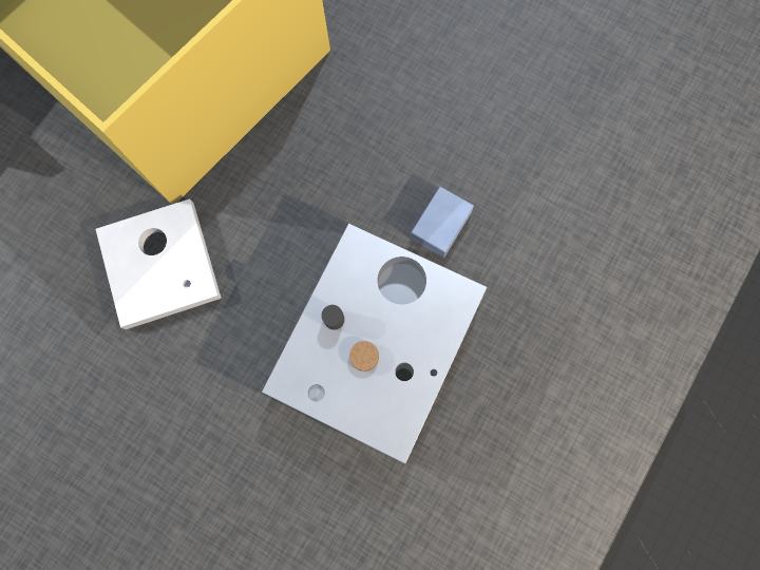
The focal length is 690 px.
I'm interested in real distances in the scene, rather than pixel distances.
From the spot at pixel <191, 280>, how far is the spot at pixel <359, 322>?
Approximately 0.184 meters.
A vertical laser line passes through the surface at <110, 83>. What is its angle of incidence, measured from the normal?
Approximately 0 deg.
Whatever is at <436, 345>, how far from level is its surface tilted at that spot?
Approximately 0 deg.
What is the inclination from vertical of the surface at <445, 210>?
Approximately 90 deg.
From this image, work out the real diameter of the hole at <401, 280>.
Approximately 0.047 meters.
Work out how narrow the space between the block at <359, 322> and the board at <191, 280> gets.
Approximately 0.093 meters.
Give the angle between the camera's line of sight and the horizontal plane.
Approximately 77 deg.
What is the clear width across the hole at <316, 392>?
Approximately 0.016 meters.
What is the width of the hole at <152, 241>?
Approximately 0.029 meters.
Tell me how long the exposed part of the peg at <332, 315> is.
Approximately 0.023 meters.
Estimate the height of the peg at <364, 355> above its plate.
Approximately 0.008 meters.
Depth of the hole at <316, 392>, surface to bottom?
Approximately 0.004 meters.
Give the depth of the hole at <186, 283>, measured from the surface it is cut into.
Approximately 0.007 meters.
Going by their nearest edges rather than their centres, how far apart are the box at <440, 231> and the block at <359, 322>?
Approximately 0.022 meters.
